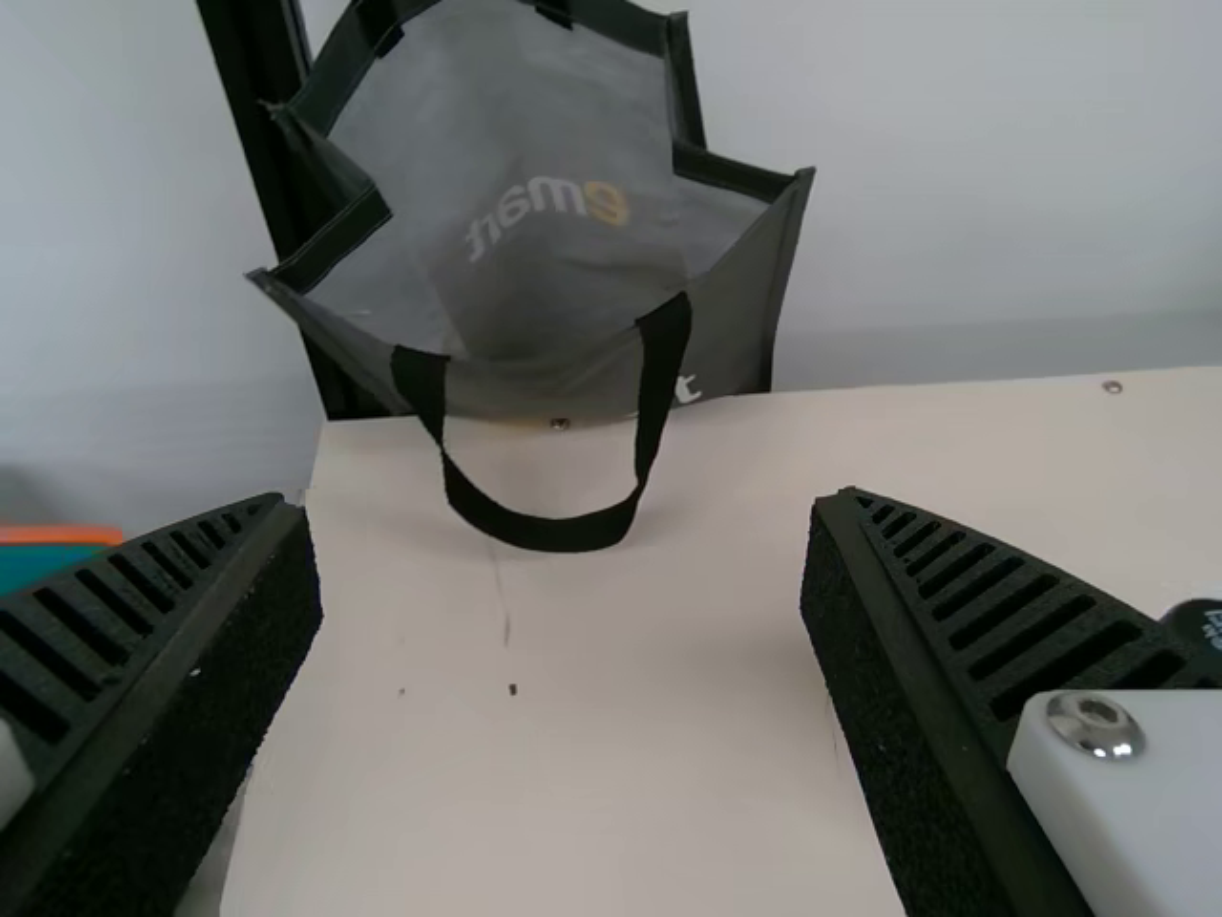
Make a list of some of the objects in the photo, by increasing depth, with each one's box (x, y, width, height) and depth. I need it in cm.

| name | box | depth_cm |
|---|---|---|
| teal and orange object | [0, 525, 122, 71] | 40.4 |
| gray tote bag | [250, 0, 563, 552] | 59.9 |

